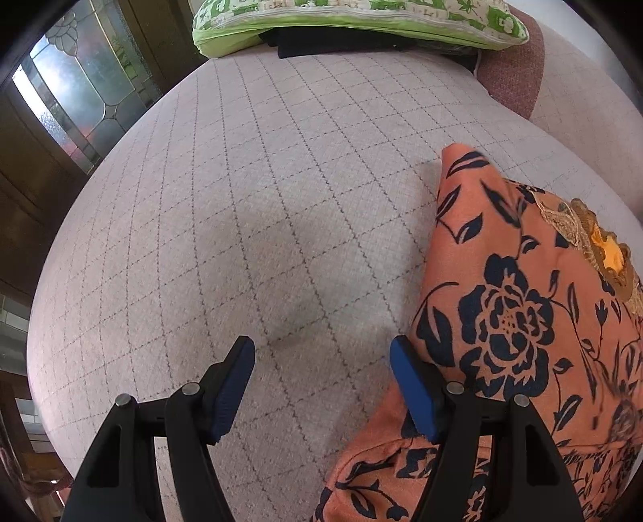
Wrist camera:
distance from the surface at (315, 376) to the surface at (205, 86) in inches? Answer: 14.2
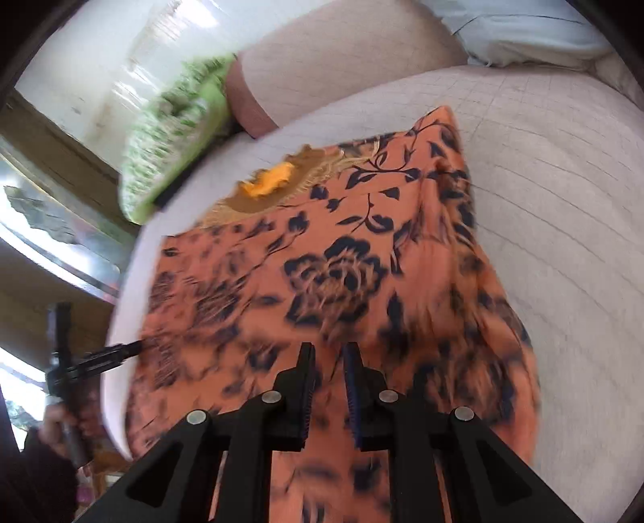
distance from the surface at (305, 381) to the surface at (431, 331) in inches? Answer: 2.8
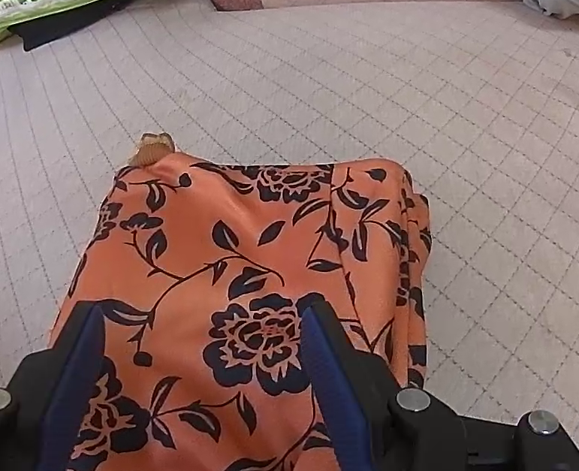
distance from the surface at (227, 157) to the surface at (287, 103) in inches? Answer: 3.8
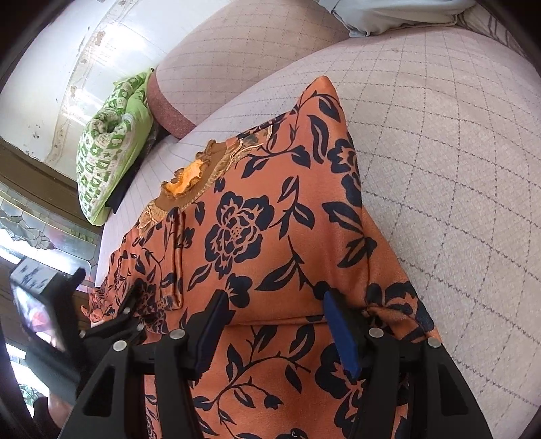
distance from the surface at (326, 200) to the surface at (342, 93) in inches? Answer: 6.1
